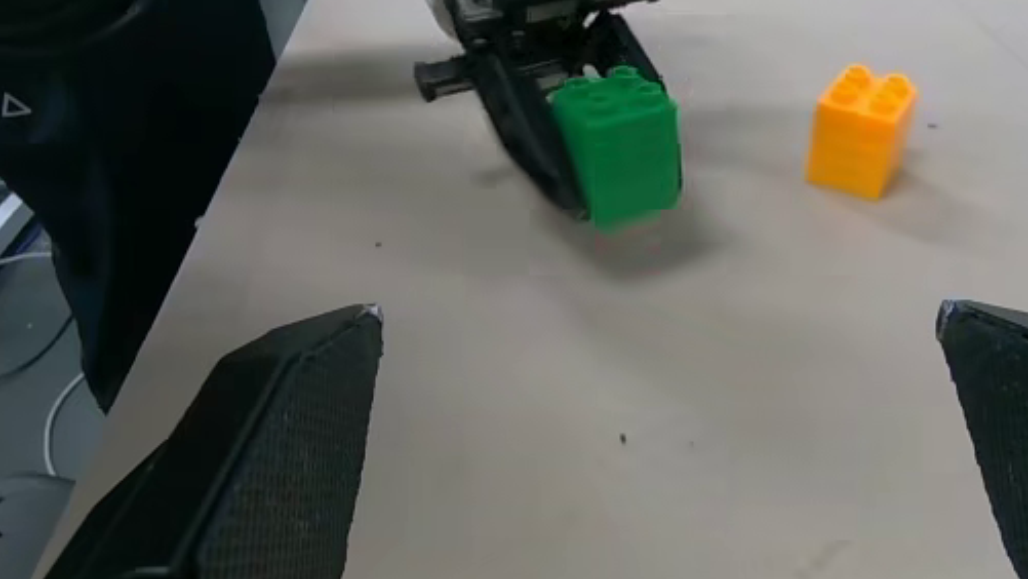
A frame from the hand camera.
What distance separates the green cube @ 616,120 from the camera?
A: 12.7 cm
B: 55.8 cm
C: 26.6 cm
C: 26.6 cm
What distance separates the orange-yellow cube @ 862,118 from the camera?
A: 53.0 cm
B: 17.0 cm
C: 30.0 cm
D: 9.6 cm
C: 30.0 cm
how wide the orange-yellow cube @ 862,118 is?
A: 1.8 cm
B: 3.3 cm
C: 1.0 cm
B: 3.3 cm
Set the gripper width for the green cube @ 616,120: how wide is it?
A: 3.7 cm
B: 10.6 cm
C: 17.8 cm
D: 6.3 cm
A: 3.7 cm
Looking at this picture, how long is the orange-yellow cube @ 862,118?
A: 7.9 cm
B: 4.6 cm
B: 4.6 cm
